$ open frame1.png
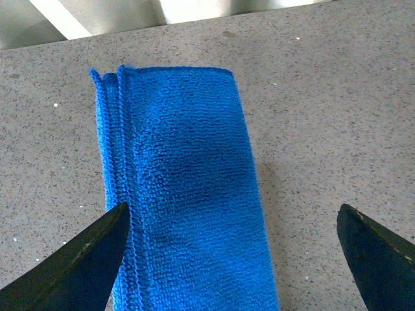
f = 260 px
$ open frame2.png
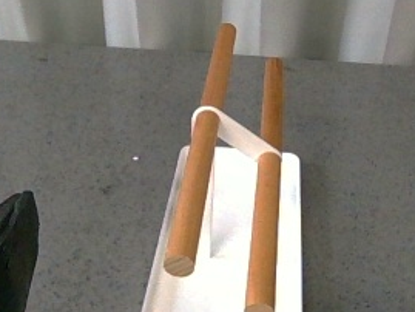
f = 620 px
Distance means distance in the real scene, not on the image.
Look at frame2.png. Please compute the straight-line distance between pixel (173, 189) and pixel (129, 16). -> The Euclidean distance from pixel (173, 189) to pixel (129, 16) measures 263 millimeters.
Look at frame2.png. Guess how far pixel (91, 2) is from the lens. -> Looking through the camera, pixel (91, 2) is about 718 millimeters away.
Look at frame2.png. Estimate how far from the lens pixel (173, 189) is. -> Pixel (173, 189) lies at roughly 520 millimeters from the camera.
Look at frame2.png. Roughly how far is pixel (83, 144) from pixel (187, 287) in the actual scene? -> Pixel (83, 144) and pixel (187, 287) are 197 millimeters apart.
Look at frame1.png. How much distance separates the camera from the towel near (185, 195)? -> The estimated depth of the towel near (185, 195) from the camera is 134 millimeters.
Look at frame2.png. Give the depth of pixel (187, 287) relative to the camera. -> From the lens, pixel (187, 287) is about 436 millimeters away.
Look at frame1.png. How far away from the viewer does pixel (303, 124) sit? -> Seen from the camera, pixel (303, 124) lies at a depth of 293 millimeters.
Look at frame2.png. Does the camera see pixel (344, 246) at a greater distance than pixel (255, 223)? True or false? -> True
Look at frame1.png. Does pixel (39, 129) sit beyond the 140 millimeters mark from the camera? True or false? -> True
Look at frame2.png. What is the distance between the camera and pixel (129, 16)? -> From the lens, pixel (129, 16) is about 695 millimeters away.
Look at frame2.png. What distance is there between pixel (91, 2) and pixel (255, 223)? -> Pixel (91, 2) and pixel (255, 223) sit about 473 millimeters from each other.
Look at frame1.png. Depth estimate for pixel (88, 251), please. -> Relative to the camera, pixel (88, 251) sits at a depth of 72 millimeters.
